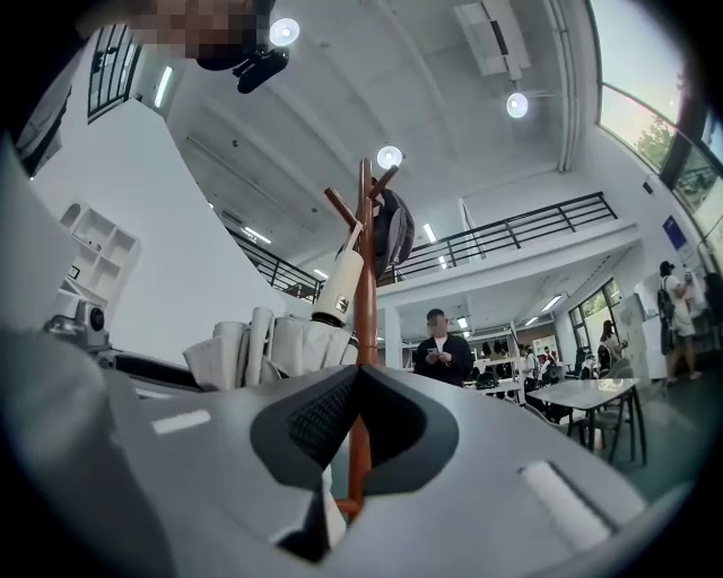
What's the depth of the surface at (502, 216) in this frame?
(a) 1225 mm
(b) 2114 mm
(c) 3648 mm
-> c
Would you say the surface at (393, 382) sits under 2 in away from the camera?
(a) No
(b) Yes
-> a
